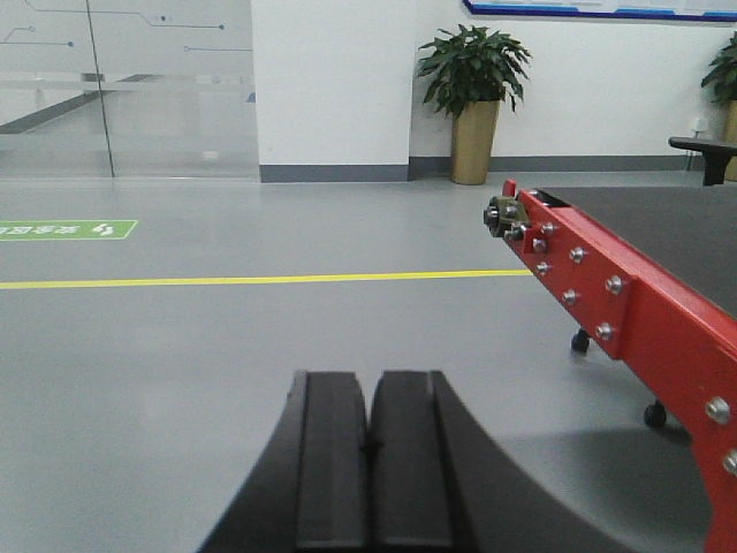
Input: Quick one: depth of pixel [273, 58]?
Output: 3.31 metres
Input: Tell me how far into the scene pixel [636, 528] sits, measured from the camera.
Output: 1.21 metres
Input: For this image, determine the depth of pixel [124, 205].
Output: 3.07 metres
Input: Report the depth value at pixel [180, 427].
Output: 1.45 metres
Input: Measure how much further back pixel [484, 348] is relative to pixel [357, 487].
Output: 1.74 metres
